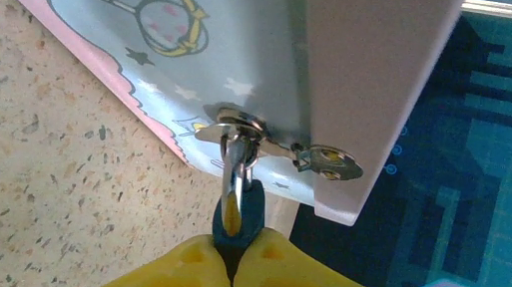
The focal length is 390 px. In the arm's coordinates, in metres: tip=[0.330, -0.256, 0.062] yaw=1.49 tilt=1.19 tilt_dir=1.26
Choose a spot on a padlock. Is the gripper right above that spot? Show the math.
Padlock: pixel (238, 218)
Spot straight below the gripper: (64, 193)
Gap right in the picture ≈ 0.003 m
Gap up in the picture ≈ 0.012 m (as if seen from straight overhead; perspective puts the point's pixel below the landing spot)
Picture right, in the arm's axes = (cos(yaw), sin(yaw)) = (cos(1.49), sin(1.49)) = (0.081, 0.997)
Picture up, in the arm's axes = (-sin(yaw), cos(yaw)) = (-0.997, 0.081)
Move = gap right · picture right + gap up · picture up = 0.003 · (0.081, 0.997) + 0.012 · (-0.997, 0.081) = (-0.012, 0.004) m
New position = tip + move = (0.330, -0.256) + (-0.012, 0.004) = (0.318, -0.252) m
Length of the move = √((-0.012)² + 0.004²) = 0.013 m
Lined up (within 0.02 m)? 0.013 < 0.02, so yes
